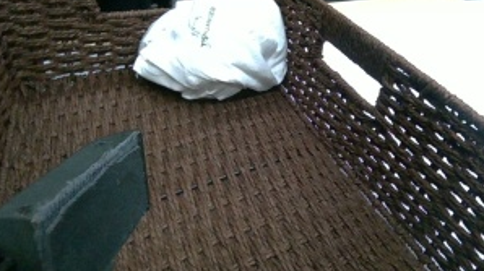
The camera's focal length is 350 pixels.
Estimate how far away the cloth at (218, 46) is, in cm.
34.0
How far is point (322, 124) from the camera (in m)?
0.33
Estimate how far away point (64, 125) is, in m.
0.31
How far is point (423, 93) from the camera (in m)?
0.22
